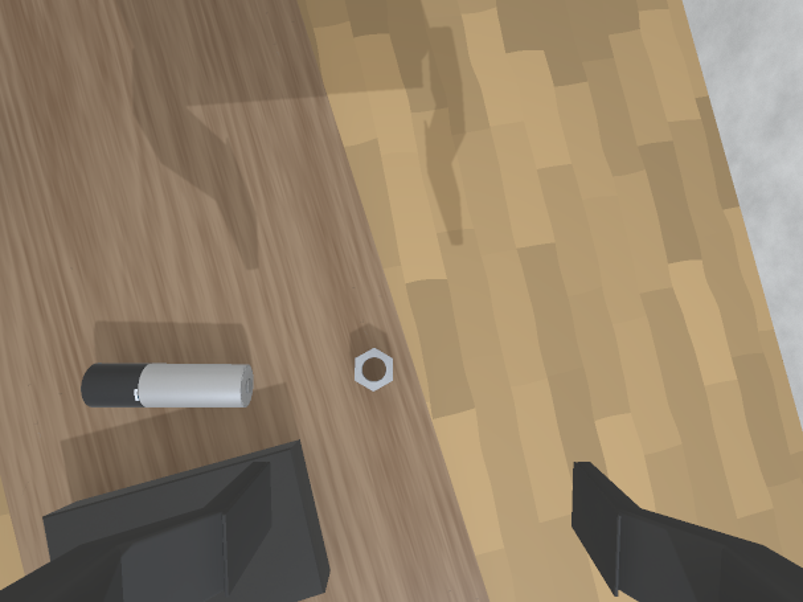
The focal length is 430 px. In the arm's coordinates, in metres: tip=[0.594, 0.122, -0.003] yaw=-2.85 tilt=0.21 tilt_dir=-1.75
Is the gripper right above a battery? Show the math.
Battery: pixel (167, 385)
Going straight down, the gripper lands at: (406, 446)
Gap right in the image ≈ -0.111 m
Gap up in the image ≈ 0.033 m
Image right, in the arm's axes = (cos(yaw), sin(yaw)) = (cos(-2.85), sin(-2.85)) = (-0.958, -0.287)
Image up, in the arm's axes = (-sin(yaw), cos(yaw)) = (0.287, -0.958)
Move = gap right × image right + gap up × image up = -0.111 × (-0.958, -0.287) + 0.033 × (0.287, -0.958) = (0.116, 0.000) m
New position = tip + move = (0.594, 0.122) + (0.116, 0.000) = (0.710, 0.122) m
Length of the move = √(0.116² + 0.000²) = 0.116 m
Lined up (within 0.02 m)? 0.116 ≥ 0.02, so no
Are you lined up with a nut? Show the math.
Nut: pixel (364, 379)
Going straight down, the gripper lands at: (406, 446)
Gap right in the image ≈ -0.022 m
Gap up in the image ≈ 0.036 m
Image right, in the arm's axes = (cos(yaw), sin(yaw)) = (cos(-2.85), sin(-2.85)) = (-0.958, -0.287)
Image up, in the arm's axes = (-sin(yaw), cos(yaw)) = (0.287, -0.958)
Move = gap right × image right + gap up × image up = -0.022 × (-0.958, -0.287) + 0.036 × (0.287, -0.958) = (0.031, -0.028) m
New position = tip + move = (0.594, 0.122) + (0.031, -0.028) = (0.625, 0.094) m
Length of the move = √(0.031² + (-0.028)²) = 0.042 m
Lined up (within 0.02 m)? 0.042 ≥ 0.02, so no
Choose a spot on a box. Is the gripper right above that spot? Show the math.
Box: pixel (273, 566)
Going straight down, the gripper lands at: (406, 446)
Gap right in the image ≈ -0.060 m
Gap up in the image ≈ -0.047 m
Image right, in the arm's axes = (cos(yaw), sin(yaw)) = (cos(-2.85), sin(-2.85)) = (-0.958, -0.287)
Image up, in the arm's axes = (-sin(yaw), cos(yaw)) = (0.287, -0.958)
Move = gap right × image right + gap up × image up = -0.060 × (-0.958, -0.287) + (-0.047) × (0.287, -0.958) = (0.044, 0.062) m
New position = tip + move = (0.594, 0.122) + (0.044, 0.062) = (0.638, 0.184) m
Length of the move = √(0.044² + 0.062²) = 0.076 m
Lined up (within 0.02 m)? 0.076 ≥ 0.02, so no
